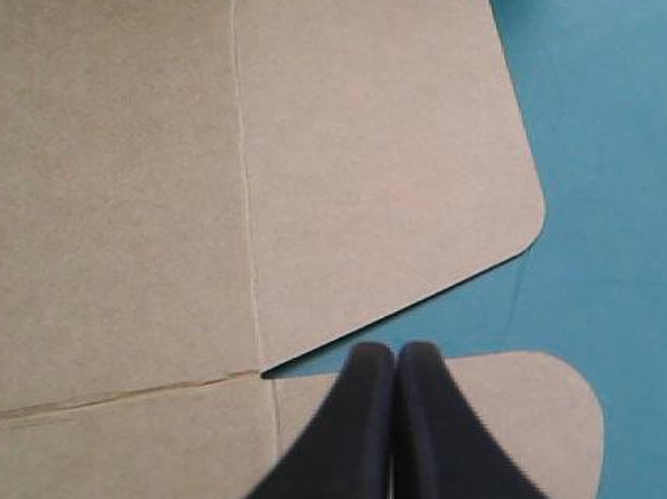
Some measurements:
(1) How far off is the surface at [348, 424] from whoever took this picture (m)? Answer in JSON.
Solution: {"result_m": 0.093}
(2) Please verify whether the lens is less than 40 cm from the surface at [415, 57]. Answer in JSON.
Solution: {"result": true}
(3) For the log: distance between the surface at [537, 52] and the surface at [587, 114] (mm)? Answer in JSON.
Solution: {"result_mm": 31}
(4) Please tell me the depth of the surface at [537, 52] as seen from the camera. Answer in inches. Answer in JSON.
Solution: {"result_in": 10.8}
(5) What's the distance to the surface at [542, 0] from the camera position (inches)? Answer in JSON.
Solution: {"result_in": 11.2}
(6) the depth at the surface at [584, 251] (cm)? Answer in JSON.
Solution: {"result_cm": 24.4}
